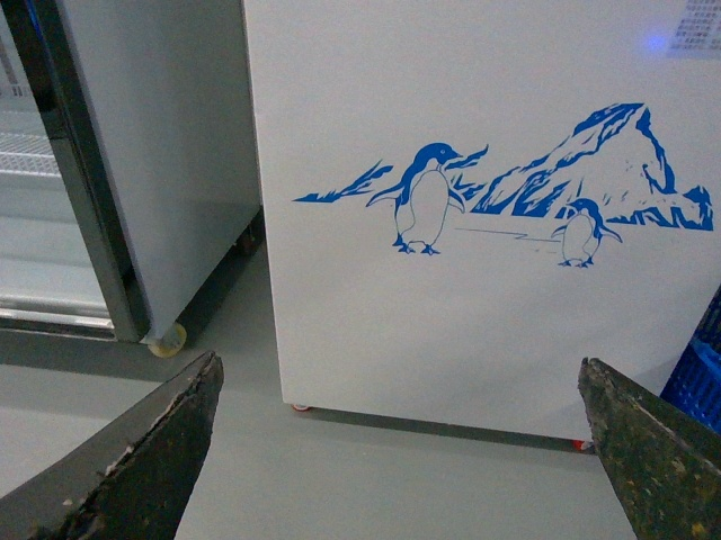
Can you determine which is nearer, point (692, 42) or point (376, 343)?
point (692, 42)

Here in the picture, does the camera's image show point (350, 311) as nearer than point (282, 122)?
No

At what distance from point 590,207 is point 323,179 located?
0.914 ft

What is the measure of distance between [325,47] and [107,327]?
0.556 metres

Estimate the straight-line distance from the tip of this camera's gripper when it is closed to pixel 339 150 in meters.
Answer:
0.393

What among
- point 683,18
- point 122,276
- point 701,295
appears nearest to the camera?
point 683,18

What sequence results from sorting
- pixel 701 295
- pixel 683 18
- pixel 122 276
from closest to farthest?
pixel 683 18
pixel 701 295
pixel 122 276

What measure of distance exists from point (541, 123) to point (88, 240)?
1.845ft

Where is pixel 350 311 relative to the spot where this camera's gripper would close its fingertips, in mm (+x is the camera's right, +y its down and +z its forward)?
(-20, 23, 465)

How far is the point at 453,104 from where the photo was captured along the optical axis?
0.429 meters

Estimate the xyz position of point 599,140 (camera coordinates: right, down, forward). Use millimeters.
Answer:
(229, -130, 425)

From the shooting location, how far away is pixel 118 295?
25.09 inches

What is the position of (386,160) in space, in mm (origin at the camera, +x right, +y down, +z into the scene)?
(28, -119, 462)

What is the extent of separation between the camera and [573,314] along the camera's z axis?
528mm

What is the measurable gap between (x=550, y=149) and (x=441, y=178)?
0.108 metres

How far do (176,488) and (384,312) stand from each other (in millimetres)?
483

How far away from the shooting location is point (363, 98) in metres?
0.435

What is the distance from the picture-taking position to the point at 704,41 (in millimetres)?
378

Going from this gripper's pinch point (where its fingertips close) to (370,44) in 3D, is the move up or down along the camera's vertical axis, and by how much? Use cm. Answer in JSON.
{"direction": "up", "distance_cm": 23.5}

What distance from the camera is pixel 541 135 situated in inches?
16.90

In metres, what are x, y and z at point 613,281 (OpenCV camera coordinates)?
(0.284, 0.006, 0.500)

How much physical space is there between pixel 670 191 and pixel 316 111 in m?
0.362

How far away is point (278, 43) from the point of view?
0.421m

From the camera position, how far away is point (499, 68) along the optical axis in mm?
405

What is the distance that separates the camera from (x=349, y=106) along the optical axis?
0.442 metres

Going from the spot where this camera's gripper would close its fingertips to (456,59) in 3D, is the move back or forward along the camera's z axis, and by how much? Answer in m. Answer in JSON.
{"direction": "forward", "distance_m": 0.305}

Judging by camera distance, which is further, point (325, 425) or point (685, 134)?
point (325, 425)
